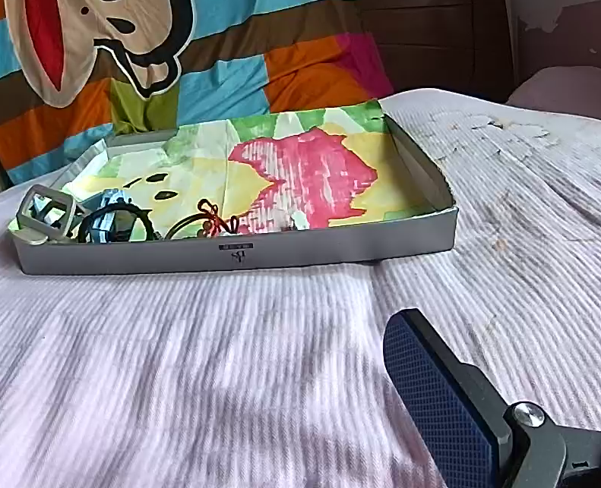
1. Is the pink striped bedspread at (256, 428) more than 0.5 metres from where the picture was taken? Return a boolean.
False
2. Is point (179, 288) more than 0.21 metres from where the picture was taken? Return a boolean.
True
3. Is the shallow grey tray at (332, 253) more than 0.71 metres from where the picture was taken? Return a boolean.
False
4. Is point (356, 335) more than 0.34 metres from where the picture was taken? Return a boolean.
False
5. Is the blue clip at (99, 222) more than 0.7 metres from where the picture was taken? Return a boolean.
False
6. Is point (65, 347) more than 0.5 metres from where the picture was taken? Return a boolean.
False
